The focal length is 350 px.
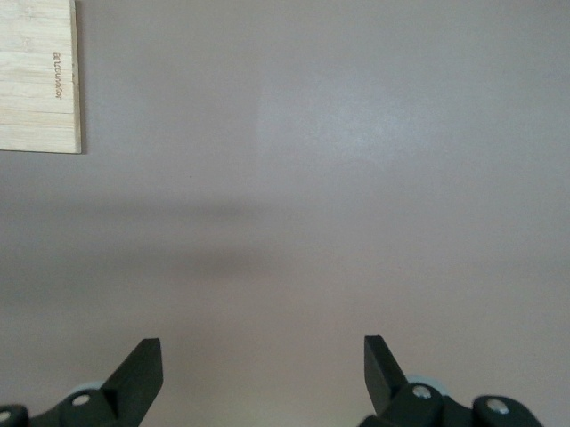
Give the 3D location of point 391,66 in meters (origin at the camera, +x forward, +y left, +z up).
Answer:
(0.549, -0.167, 0.239)

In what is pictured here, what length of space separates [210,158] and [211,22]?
214 mm

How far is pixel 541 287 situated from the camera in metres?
0.608

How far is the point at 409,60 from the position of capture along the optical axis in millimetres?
547

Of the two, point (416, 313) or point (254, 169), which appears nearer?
point (254, 169)

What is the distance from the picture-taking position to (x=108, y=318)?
2.043 feet

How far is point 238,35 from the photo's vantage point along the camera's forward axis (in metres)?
0.543

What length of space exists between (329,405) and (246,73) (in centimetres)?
61.4

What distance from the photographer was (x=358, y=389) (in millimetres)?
642

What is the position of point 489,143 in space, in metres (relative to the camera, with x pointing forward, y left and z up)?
(0.568, -0.336, 0.119)

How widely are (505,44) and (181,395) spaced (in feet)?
2.719

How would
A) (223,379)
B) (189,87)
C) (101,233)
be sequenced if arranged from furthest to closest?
1. (223,379)
2. (101,233)
3. (189,87)

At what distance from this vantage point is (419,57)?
1.793 feet

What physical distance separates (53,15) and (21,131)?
187 millimetres

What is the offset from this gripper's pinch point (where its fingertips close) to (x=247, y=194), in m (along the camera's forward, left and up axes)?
(0.421, 0.057, 0.095)

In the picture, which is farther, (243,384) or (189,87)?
(243,384)

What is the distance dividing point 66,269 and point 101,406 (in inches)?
24.02

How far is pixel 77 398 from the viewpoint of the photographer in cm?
10.0

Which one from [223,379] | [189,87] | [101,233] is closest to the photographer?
[189,87]

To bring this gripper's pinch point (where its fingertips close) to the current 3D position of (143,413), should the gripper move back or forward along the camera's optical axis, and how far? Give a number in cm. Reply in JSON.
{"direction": "back", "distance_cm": 3.4}

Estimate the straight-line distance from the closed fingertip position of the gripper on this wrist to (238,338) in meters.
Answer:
0.499

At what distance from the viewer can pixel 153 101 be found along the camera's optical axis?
56.1cm

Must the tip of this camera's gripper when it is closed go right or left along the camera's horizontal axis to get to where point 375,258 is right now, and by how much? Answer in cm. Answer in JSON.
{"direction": "right", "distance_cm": 16.5}

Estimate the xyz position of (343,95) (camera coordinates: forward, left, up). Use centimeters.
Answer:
(55.7, -9.1, 19.4)

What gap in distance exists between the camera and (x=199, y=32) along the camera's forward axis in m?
0.543

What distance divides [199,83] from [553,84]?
573 millimetres
